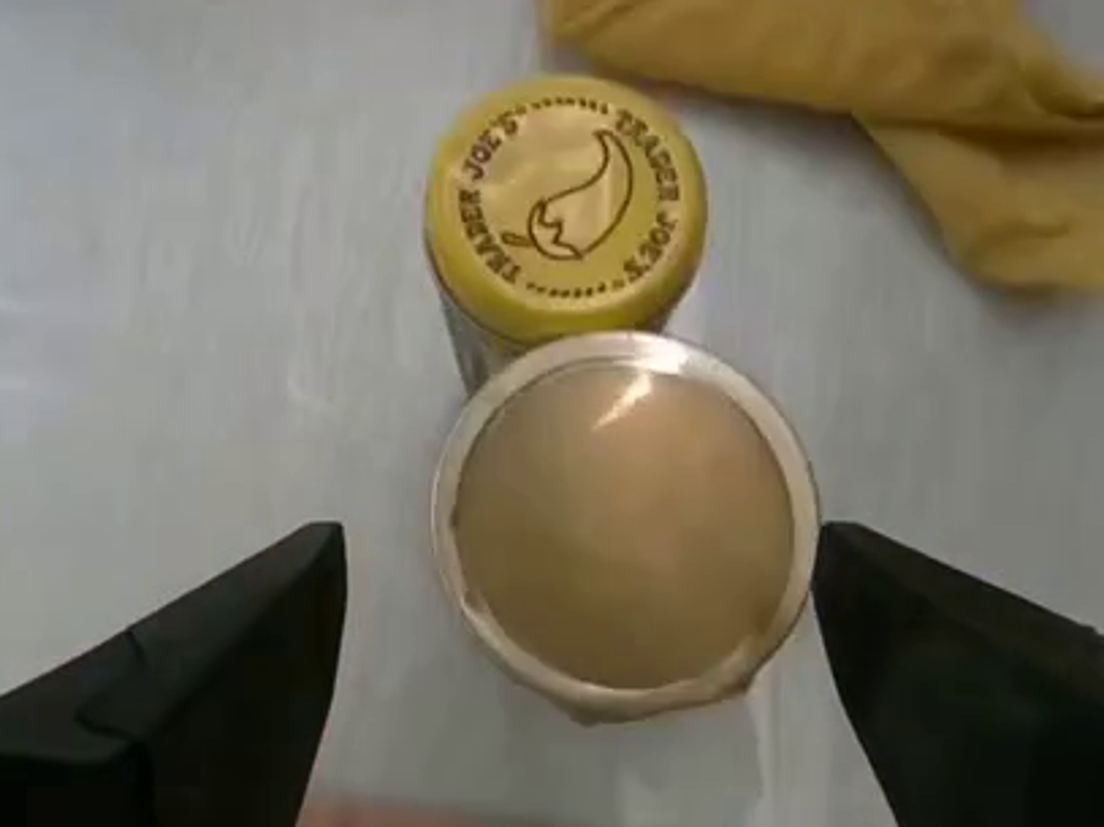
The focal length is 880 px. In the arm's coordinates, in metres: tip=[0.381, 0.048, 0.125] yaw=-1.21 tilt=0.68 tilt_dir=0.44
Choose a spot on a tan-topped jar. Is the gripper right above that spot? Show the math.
Tan-topped jar: at (622, 521)
Spot straight below the gripper: (589, 585)
Error right in the picture ≈ 0.005 m
Error up in the picture ≈ 0.009 m
Picture right, in the arm's axes = (cos(yaw), sin(yaw)) = (cos(-1.21), sin(-1.21)) = (0.353, -0.936)
Picture up, in the arm's axes = (-sin(yaw), cos(yaw)) = (0.936, 0.353)
Move = error right × picture right + error up × picture up = 0.005 × (0.353, -0.936) + 0.009 × (0.936, 0.353) = (0.010, -0.002) m
Target = tip + move = (0.381, 0.048) + (0.010, -0.002) = (0.391, 0.046) m
Distance to move = √(0.010² + (-0.002)²) = 0.010 m
Lined up (within 0.02 m)? 0.010 < 0.02, so yes
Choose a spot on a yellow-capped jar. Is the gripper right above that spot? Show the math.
Yellow-capped jar: at (565, 204)
Spot straight below the gripper: (589, 585)
Error right in the picture ≈ -0.002 m
Error up in the picture ≈ 0.063 m
Picture right, in the arm's axes = (cos(yaw), sin(yaw)) = (cos(-1.21), sin(-1.21)) = (0.353, -0.936)
Picture up, in the arm's axes = (-sin(yaw), cos(yaw)) = (0.936, 0.353)
Move = error right × picture right + error up × picture up = -0.002 × (0.353, -0.936) + 0.063 × (0.936, 0.353) = (0.058, 0.024) m
Target = tip + move = (0.381, 0.048) + (0.058, 0.024) = (0.439, 0.072) m
Distance to move = √(0.058² + 0.024²) = 0.063 m
Lined up (within 0.02 m)? 0.063 ≥ 0.02, so no
